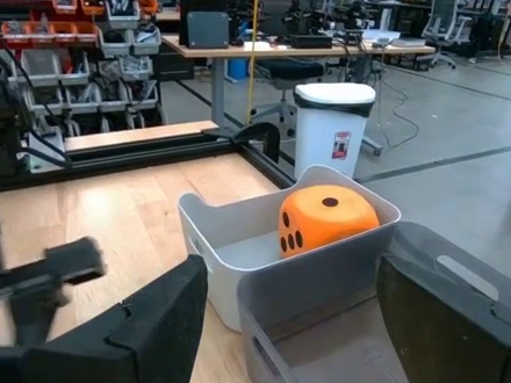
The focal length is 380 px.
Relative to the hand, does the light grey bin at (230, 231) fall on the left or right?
left
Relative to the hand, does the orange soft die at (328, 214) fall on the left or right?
right
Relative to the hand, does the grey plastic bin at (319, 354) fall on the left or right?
right
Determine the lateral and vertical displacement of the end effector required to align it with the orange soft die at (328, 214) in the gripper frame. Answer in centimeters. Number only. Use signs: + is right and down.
(5.9, 7.7)
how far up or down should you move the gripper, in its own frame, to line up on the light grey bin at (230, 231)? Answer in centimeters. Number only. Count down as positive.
12.4
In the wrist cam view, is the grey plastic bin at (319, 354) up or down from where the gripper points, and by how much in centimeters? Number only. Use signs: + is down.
17.8
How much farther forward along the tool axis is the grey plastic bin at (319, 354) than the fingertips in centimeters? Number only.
16.0
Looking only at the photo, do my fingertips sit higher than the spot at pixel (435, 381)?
yes
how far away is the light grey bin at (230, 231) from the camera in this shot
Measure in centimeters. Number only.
42.9
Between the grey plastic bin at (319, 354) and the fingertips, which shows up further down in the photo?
the grey plastic bin at (319, 354)
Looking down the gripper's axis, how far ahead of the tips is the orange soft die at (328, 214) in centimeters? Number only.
23.3
